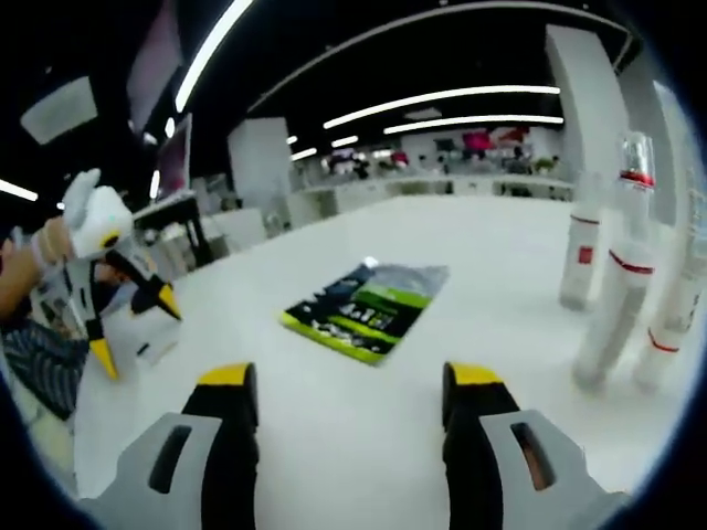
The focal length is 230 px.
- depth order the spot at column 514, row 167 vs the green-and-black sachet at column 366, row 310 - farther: the spot at column 514, row 167
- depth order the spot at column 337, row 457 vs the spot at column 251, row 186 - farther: the spot at column 251, row 186
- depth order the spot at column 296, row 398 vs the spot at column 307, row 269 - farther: the spot at column 307, row 269
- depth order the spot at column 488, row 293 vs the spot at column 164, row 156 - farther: the spot at column 164, row 156
